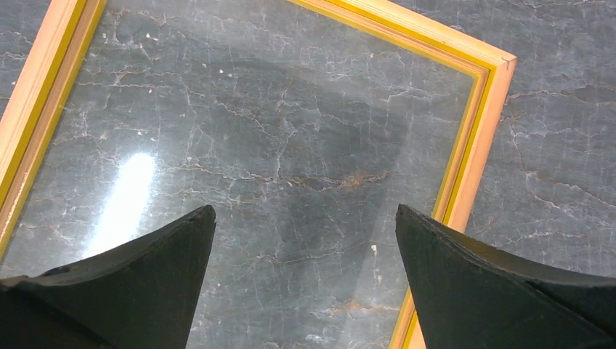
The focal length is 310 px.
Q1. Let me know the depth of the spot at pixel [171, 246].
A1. 102 millimetres

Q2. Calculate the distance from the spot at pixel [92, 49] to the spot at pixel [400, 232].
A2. 253 millimetres

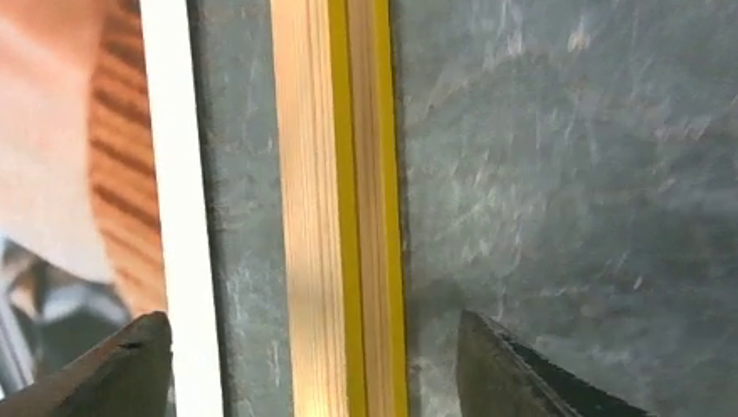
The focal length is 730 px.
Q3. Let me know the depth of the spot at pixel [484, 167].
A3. 166 millimetres

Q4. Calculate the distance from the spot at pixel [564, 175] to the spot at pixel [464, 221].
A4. 24 millimetres

